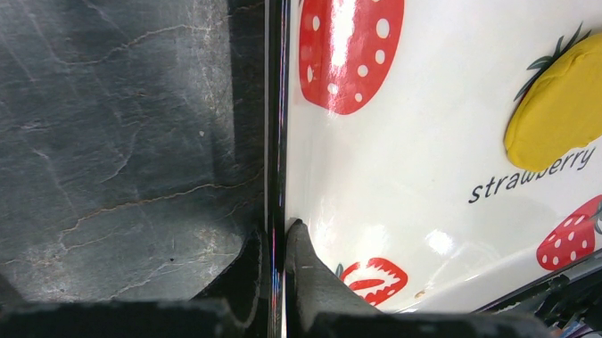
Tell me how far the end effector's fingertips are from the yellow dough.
16.4 centimeters
